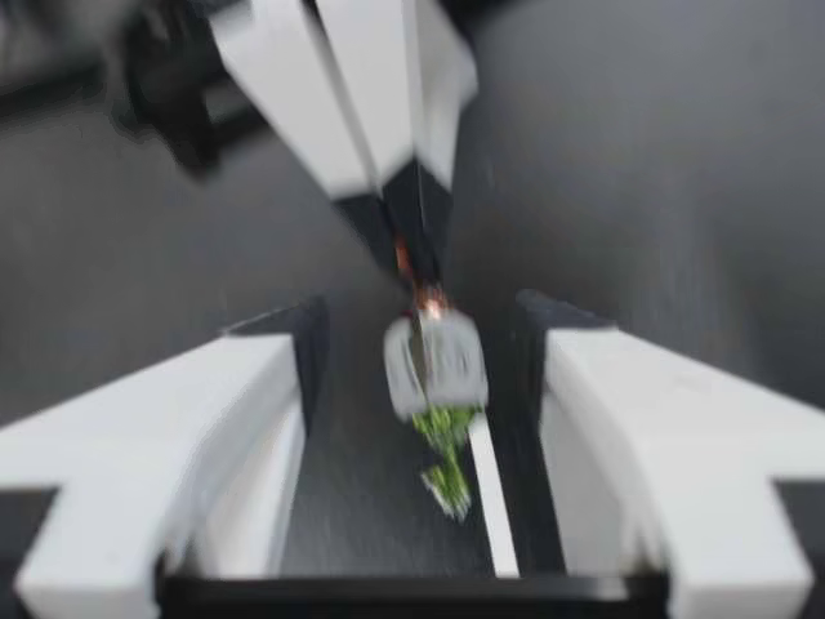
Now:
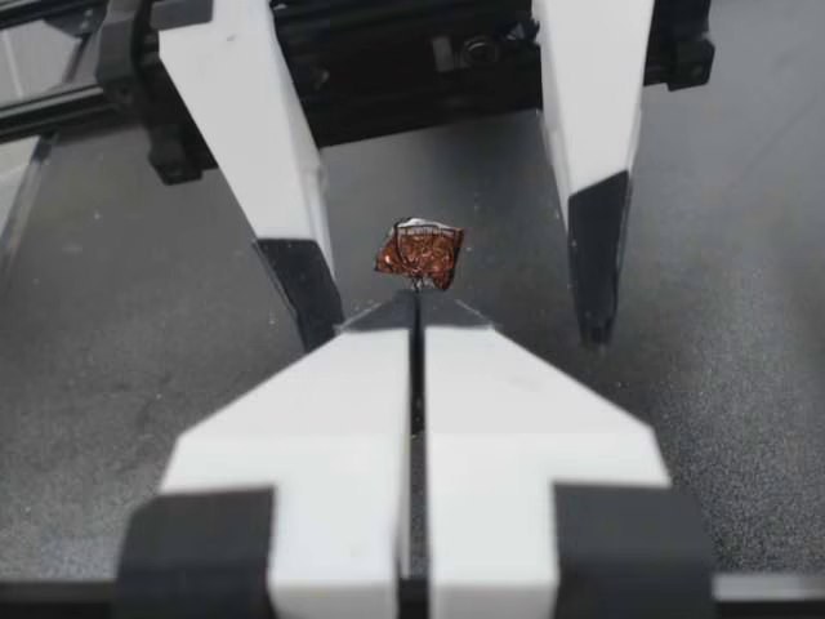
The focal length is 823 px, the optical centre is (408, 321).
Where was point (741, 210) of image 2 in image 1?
[663, 149]
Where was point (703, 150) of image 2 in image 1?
[625, 93]
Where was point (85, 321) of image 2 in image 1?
[39, 301]
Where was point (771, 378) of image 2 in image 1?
[693, 306]
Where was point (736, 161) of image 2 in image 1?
[657, 102]
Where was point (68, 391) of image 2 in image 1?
[28, 369]
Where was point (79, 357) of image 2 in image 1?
[36, 336]
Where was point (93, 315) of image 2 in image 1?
[46, 294]
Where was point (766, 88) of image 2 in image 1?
[684, 28]
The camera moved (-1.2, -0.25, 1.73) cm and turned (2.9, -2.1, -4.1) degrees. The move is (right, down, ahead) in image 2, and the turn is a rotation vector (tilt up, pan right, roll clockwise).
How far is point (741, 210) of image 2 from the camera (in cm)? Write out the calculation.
Match in image 1: (663, 149)
Lens distortion: small
With the camera's turn undone = (663, 149) rotated by (-2.9, 2.1, 4.1) degrees = (704, 210)
Shift in x = 704 − 741 = -37 px
Pixels from centre = 704 − 408 = 296 px
Depth = (focal length × move right − pixels from centre × move ahead) / shift = (823 × (-1.2) − 296 × 1.73) / (-37) = (-987.6 − 512.08) / (-37) = -1499.68 / (-37) = 40.5 cm
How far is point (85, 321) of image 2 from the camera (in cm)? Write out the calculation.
Match in image 1: (39, 301)
Lens distortion: small
With the camera's turn undone = (39, 301) rotated by (-2.9, 2.1, 4.1) degrees = (76, 318)
Shift in x = 76 − 85 = -9 px, too small to triangulate
Estimated depth ≈ 46.8 cm
